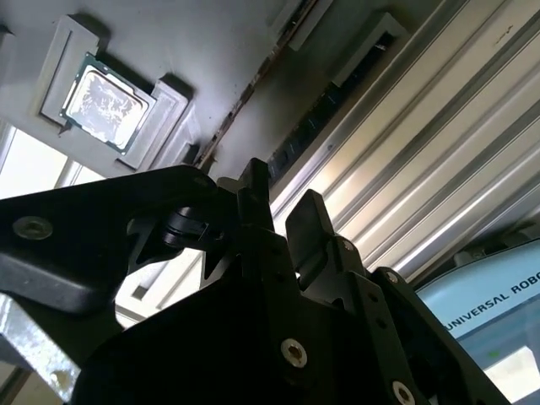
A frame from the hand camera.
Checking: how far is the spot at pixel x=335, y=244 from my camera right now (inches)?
4.6
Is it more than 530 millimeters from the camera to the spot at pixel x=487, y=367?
No.
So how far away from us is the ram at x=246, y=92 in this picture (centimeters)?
17.2
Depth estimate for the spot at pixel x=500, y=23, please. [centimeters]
16.7
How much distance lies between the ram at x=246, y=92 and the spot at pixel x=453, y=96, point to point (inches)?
4.5
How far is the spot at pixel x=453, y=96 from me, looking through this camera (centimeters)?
18.4
